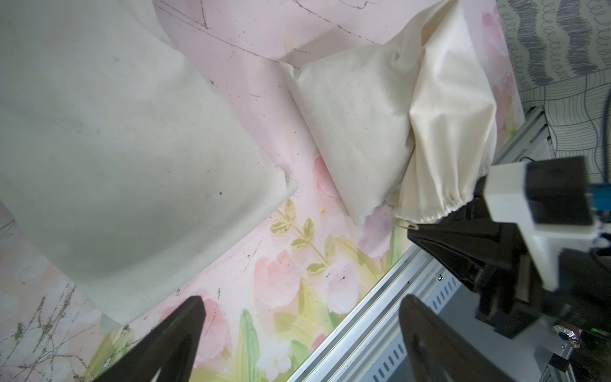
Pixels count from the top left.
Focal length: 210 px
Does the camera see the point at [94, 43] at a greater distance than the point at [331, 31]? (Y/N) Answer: N
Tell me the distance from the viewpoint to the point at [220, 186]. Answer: 145 mm.
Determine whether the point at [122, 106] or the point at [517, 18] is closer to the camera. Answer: The nearer one is the point at [122, 106].
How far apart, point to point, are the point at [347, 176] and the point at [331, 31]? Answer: I get 176 mm.
